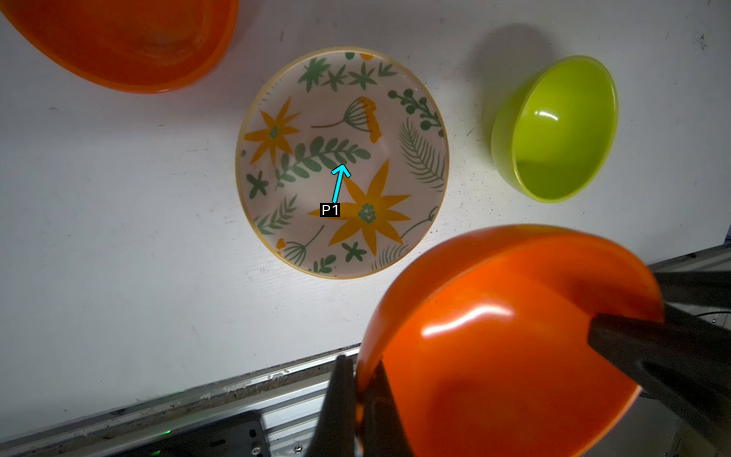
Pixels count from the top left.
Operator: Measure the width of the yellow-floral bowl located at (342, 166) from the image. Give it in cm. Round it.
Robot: 12 cm.
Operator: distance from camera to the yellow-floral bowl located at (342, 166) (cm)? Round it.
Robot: 19 cm.
